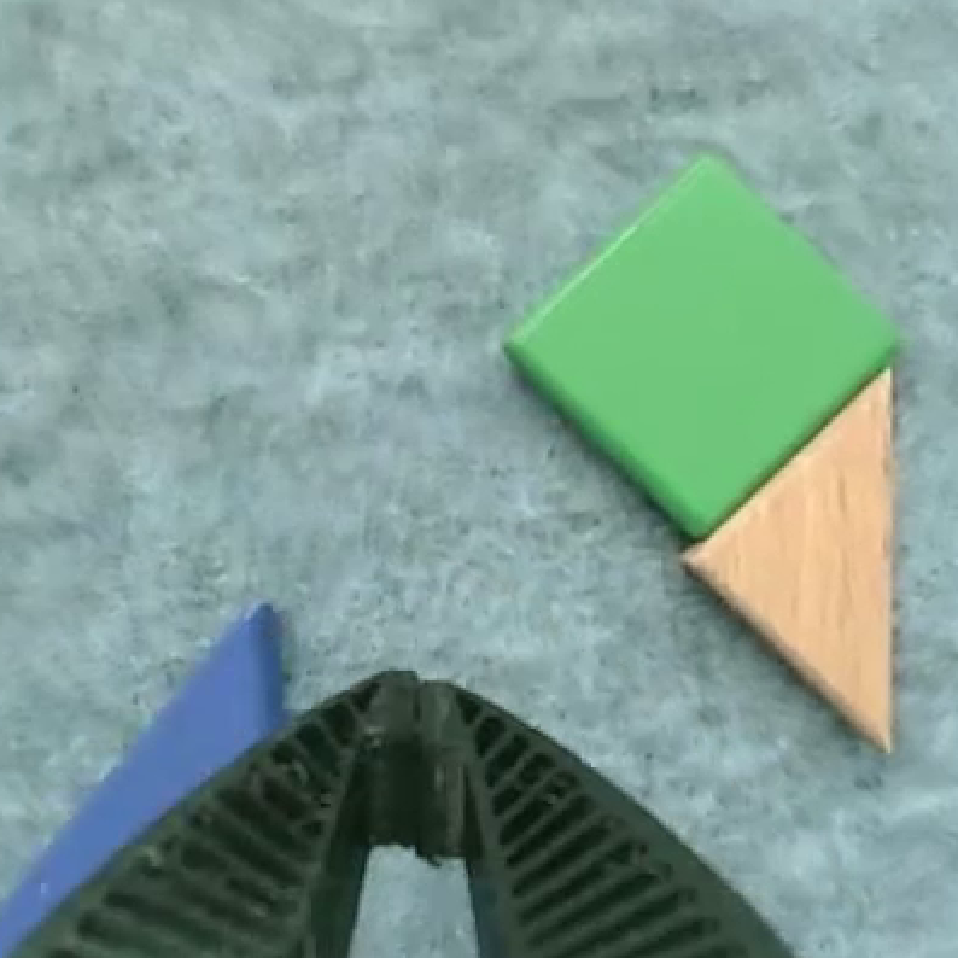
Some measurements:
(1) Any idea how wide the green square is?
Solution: 3.5 centimeters
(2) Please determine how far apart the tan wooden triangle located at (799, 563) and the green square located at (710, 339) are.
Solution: 2.9 centimeters
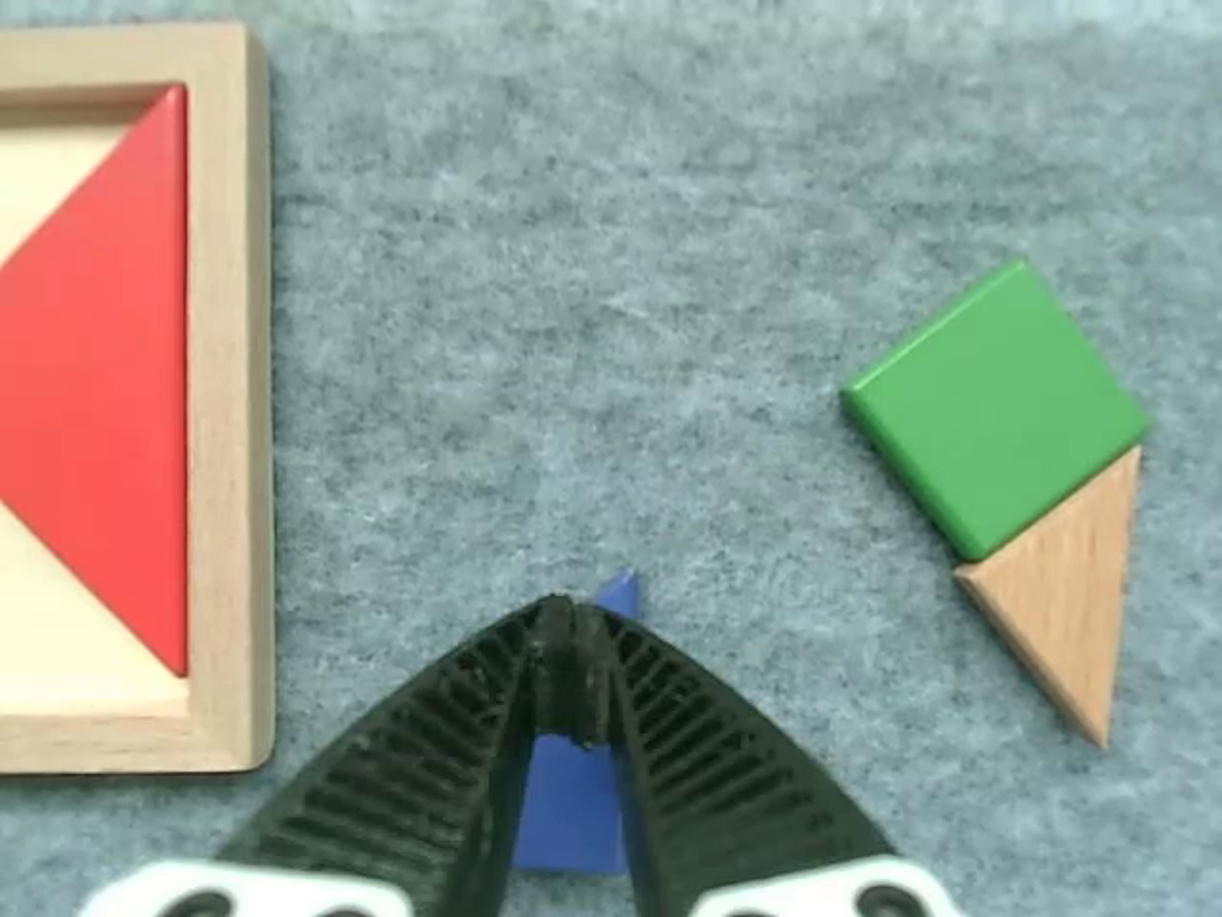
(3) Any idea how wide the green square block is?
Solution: 3.5 centimeters
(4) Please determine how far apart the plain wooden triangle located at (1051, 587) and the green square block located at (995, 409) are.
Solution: 2.9 centimeters
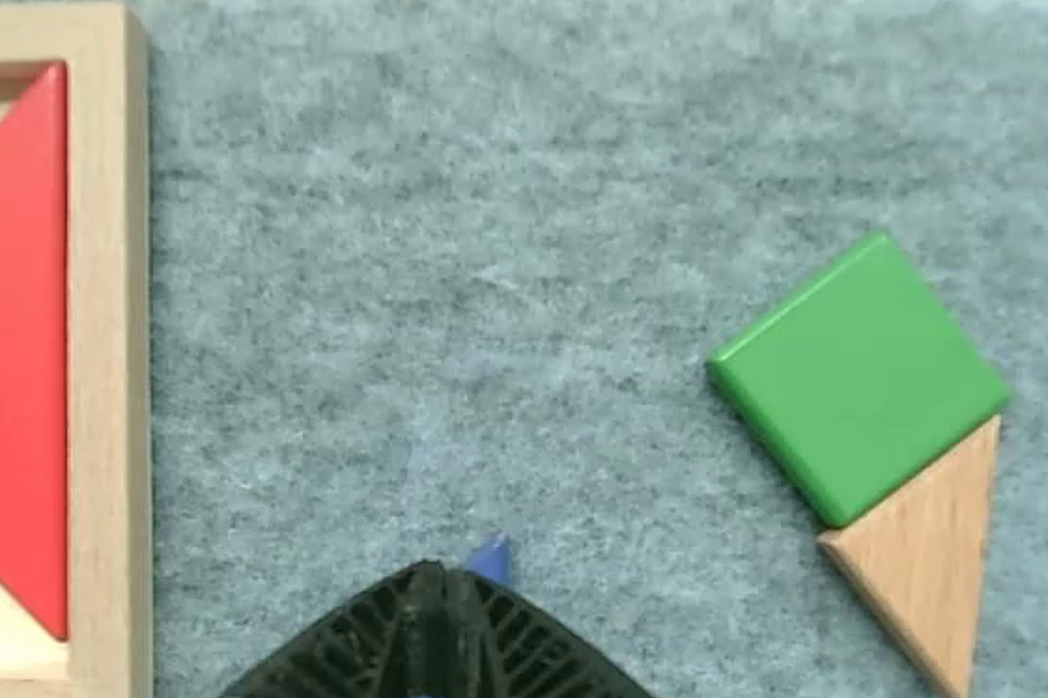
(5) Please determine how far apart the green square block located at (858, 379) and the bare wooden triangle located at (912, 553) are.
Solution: 2.9 centimeters
